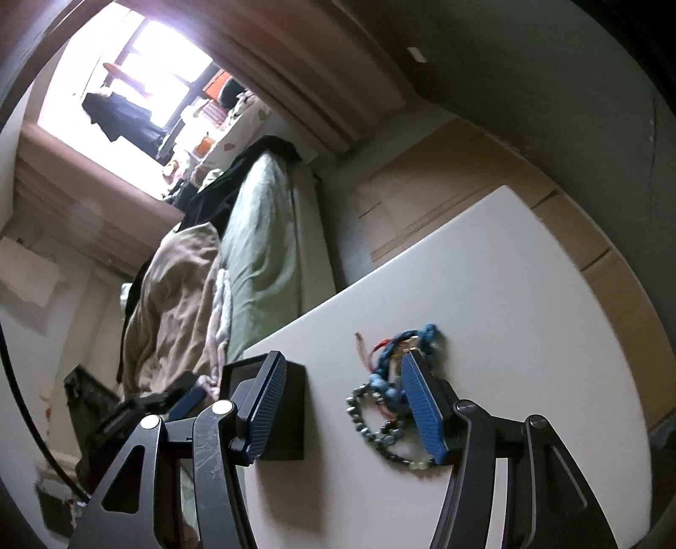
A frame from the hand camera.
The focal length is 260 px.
Pixel (133,333) is farther from the camera than pixel (444,470) by 52.0 cm.
Relative to the camera, pixel (216,160) sits at a depth of 134.9 cm.
Pixel (312,499) and pixel (391,503) sit about 9.2 cm from each other.
Along the optical axis, pixel (312,499) is offset behind pixel (391,503) by 4.4 cm.
Of the two, pixel (339,402) and pixel (545,283), the farther is pixel (339,402).
A string stretched from pixel (545,283) to pixel (339,402) would measure 21.6 cm.
